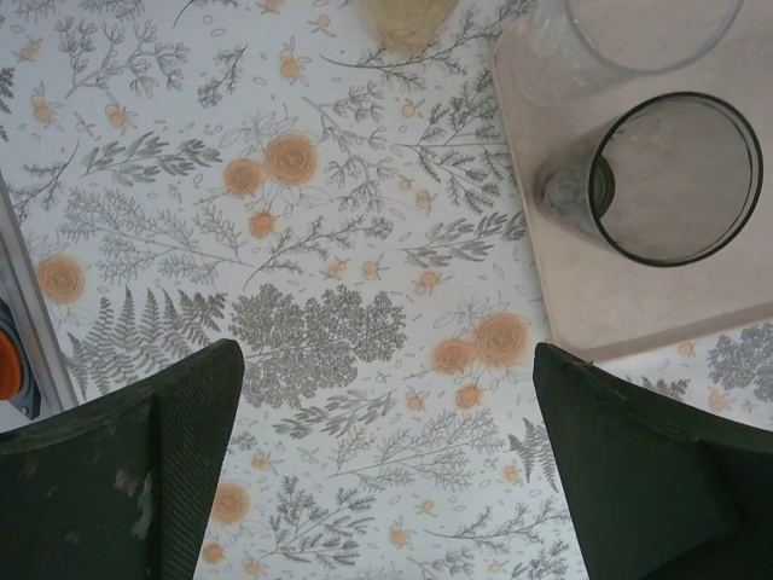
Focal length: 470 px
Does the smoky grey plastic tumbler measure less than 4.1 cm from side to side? no
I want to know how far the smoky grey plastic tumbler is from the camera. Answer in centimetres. 28.2
